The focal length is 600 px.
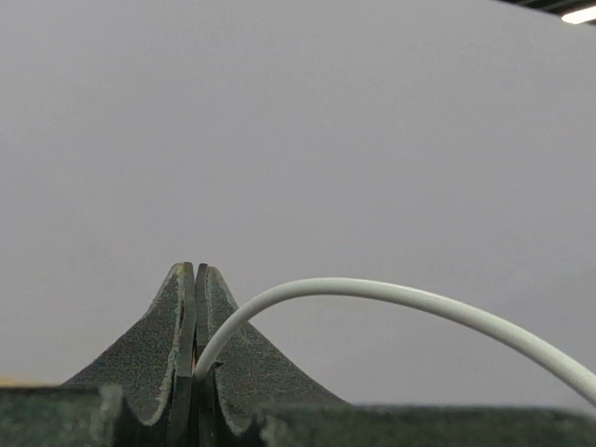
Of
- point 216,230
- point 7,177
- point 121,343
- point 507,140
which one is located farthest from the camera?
point 507,140

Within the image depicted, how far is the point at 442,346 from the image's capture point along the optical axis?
0.592 m

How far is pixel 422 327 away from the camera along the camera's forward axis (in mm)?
583

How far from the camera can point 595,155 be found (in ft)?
1.966

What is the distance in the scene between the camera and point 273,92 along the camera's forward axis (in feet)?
1.668

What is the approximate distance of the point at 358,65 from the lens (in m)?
0.525

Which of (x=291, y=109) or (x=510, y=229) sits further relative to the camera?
(x=510, y=229)

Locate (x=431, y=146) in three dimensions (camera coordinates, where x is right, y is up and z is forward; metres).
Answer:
(0.115, 0.069, 0.555)

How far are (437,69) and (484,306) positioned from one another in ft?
0.732

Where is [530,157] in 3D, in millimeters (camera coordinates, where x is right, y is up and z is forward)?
(207, 60, 583)

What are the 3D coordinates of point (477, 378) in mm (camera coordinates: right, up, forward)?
(166, -147, 607)

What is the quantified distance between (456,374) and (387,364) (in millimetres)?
70

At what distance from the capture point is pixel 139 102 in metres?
0.478

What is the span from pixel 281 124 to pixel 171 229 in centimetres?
13.0

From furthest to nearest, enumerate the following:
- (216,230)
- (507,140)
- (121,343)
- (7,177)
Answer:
(507,140) > (216,230) > (7,177) > (121,343)

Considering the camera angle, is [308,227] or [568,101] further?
[568,101]

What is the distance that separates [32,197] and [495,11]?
1.404 ft

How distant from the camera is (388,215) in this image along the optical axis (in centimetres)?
55.5

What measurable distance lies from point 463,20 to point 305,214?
21.7 centimetres

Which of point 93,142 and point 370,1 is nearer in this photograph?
point 93,142

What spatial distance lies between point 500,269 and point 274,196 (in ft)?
0.743

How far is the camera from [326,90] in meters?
0.521

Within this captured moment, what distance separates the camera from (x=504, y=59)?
0.560 meters
